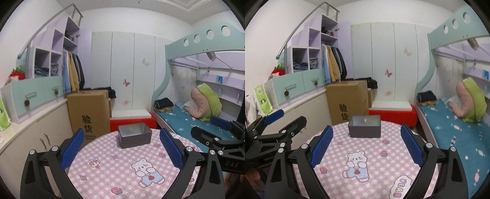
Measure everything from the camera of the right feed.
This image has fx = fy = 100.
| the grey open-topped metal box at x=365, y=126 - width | 5.5 inches |
